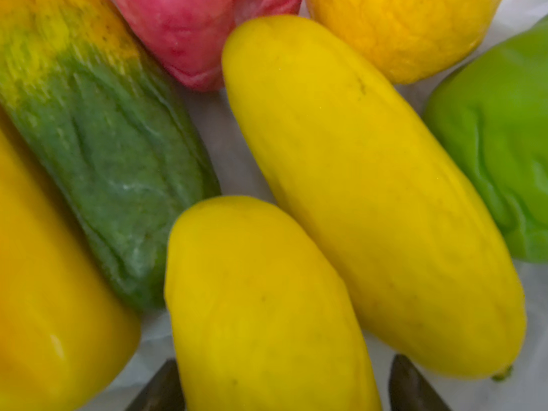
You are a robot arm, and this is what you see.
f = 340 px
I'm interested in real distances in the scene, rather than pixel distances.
Work out how far pixel <33, 225> is from pixel <398, 114>. 101 mm.
Work out how far pixel <129, 119> is from pixel <141, 180>. 18 mm.
Work out how far pixel <447, 195> is from pixel <113, 195>. 89 mm.
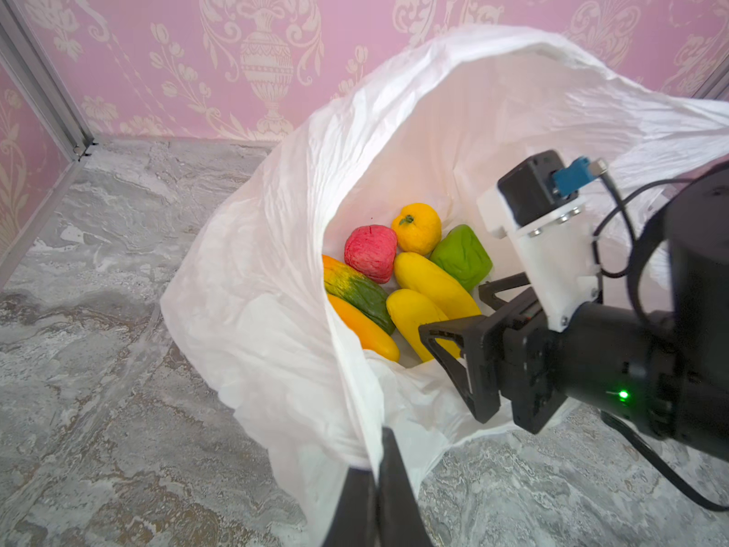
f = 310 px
Work out how far pixel <525, 246> is from pixel <325, 20>. 473 mm.
Work out how far pixel <643, 475> is from pixel <65, 363>. 585 mm.
Work out how far pixel <403, 208> is from pixel <26, 54>. 557 mm.
